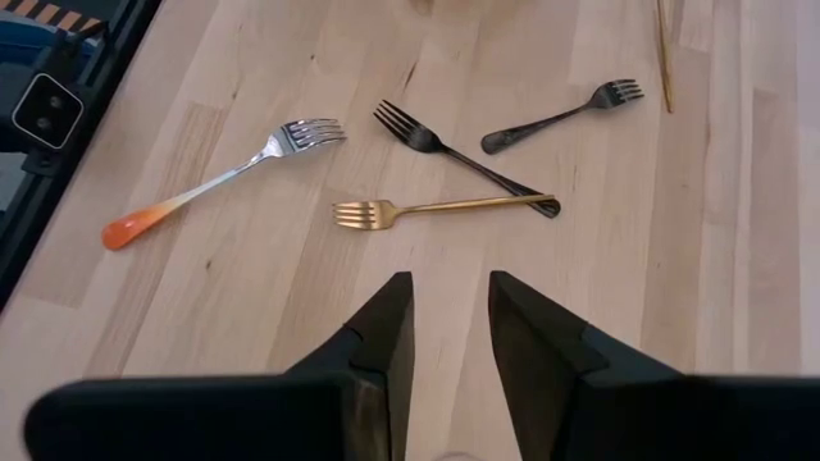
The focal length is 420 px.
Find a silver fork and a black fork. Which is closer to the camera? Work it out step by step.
Silver fork: at (300, 135), depth: about 32.6 cm
Black fork: at (616, 91), depth: about 38.2 cm
Compare the depths: 32.6 < 38.2
Closer to the camera: silver fork
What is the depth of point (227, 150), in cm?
34.0
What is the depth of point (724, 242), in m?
0.368
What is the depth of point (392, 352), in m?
0.066
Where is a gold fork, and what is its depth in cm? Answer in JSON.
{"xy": [360, 215], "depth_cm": 33.5}
